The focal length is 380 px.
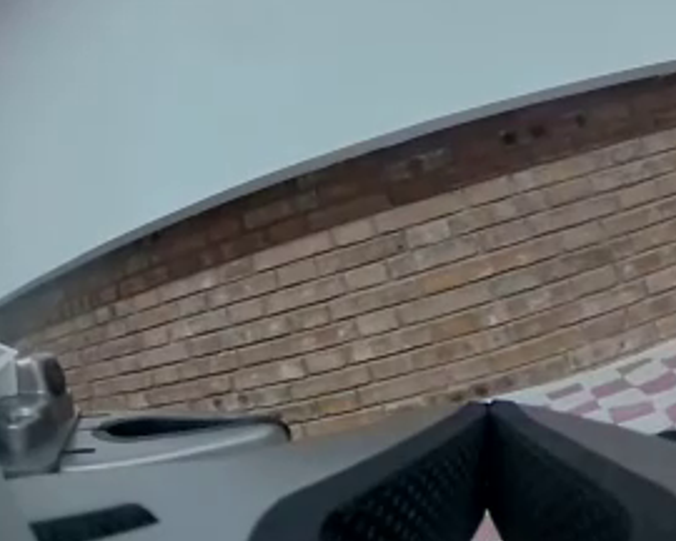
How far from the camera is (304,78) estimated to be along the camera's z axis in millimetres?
860

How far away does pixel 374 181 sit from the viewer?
94.5 cm

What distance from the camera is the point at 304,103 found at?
0.86m

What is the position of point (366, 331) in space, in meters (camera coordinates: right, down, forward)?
(0.067, 0.153, 0.974)

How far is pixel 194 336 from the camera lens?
1.19 meters

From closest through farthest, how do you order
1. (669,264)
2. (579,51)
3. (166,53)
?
(579,51), (669,264), (166,53)

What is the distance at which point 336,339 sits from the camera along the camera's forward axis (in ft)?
3.30

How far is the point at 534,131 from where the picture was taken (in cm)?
78.4

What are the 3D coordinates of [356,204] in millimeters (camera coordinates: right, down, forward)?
(42, -164, 965)

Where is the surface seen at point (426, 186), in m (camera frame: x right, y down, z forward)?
(0.206, -0.203, 0.895)

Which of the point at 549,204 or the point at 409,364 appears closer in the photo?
the point at 549,204

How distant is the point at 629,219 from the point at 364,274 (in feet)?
2.22

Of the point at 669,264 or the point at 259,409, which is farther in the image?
the point at 259,409

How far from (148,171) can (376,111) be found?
25.51 inches

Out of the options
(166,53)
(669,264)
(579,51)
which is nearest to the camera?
(579,51)

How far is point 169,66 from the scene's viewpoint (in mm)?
1013

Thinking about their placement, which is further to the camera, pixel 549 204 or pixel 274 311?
pixel 274 311

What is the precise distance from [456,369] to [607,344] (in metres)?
0.38

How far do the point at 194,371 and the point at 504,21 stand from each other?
1258 mm

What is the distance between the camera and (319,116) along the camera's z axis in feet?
2.79

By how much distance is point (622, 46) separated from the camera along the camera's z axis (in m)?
0.58

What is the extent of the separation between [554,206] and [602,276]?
0.21 metres

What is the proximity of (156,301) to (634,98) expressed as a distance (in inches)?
58.32
